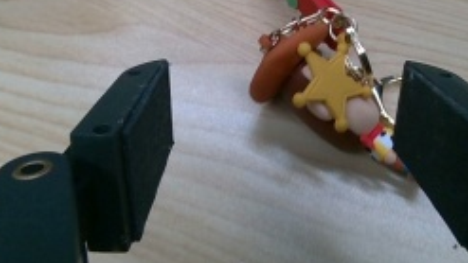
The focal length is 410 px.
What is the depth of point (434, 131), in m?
0.086
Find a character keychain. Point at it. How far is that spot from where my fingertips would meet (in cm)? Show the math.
Where the fingertips would meet: at (283, 101), depth ~ 11.2 cm
Character keychain: at (315, 67), depth ~ 13.7 cm
Forward = object depth - fingertip depth = 13.7 - 11.2 = 2.5 cm
Right of the fingertips ~ 1.3 cm
Down from the fingertips ~ -1.0 cm
Straight-line distance = sqrt(forward**2 + right**2 + down**2) = sqrt(2.5**2 + 1.3**2 + (-1.0)**2) = 3.0 cm
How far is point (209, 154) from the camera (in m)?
0.152
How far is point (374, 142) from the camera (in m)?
0.141
